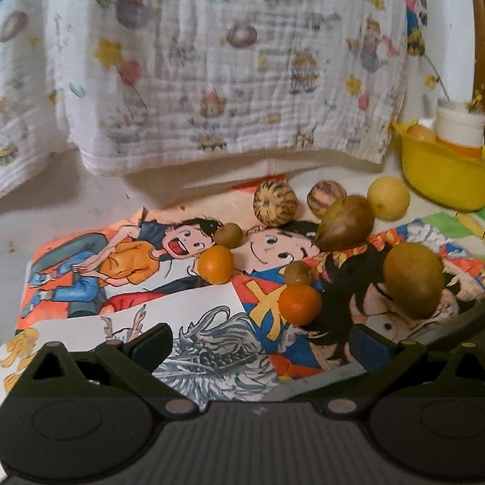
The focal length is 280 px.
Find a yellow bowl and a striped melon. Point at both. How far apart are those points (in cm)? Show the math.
Yellow bowl: at (458, 182), depth ≈ 30.0 cm
Striped melon: at (275, 201), depth ≈ 29.4 cm
Offset across the image ≈ 26.0 cm
Depth offset = 30.0 − 29.4 = 0.6 cm
Straight-line distance = √(offset across the image² + depth offset²) = √(26.0² + 0.6²) = 26.0 cm
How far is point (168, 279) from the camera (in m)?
0.258
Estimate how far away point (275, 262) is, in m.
0.275
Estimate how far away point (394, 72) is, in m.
0.302
